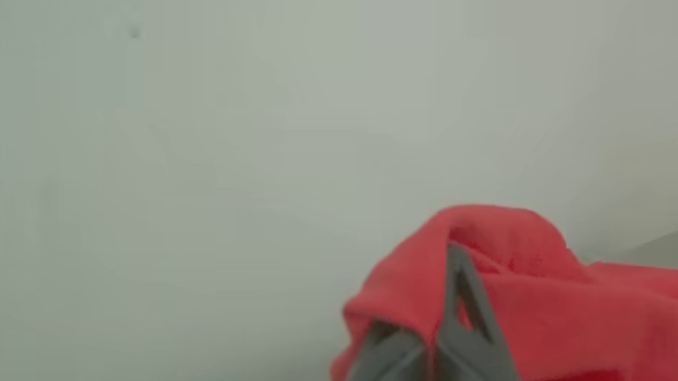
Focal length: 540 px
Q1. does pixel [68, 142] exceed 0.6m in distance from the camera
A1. no

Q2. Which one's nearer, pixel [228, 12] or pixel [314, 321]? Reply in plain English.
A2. Weighing pixel [228, 12] against pixel [314, 321] for camera distance, the nearer is pixel [228, 12].

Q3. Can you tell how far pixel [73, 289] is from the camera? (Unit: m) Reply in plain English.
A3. Pixel [73, 289] has a depth from the camera of 0.437m.

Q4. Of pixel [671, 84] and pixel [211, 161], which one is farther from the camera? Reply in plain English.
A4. Between pixel [211, 161] and pixel [671, 84], the one lying at greater depth is pixel [671, 84].

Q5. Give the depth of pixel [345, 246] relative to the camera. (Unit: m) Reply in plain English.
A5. In camera coordinates, pixel [345, 246] has a depth of 0.521m.

